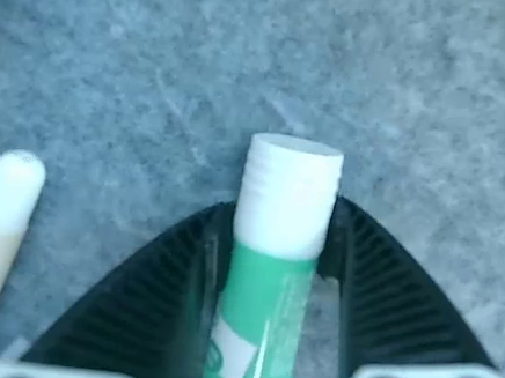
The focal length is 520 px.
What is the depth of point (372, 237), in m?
0.106
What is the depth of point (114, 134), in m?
0.121
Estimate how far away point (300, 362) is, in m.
0.128
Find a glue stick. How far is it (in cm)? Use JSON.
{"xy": [290, 175], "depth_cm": 10.5}
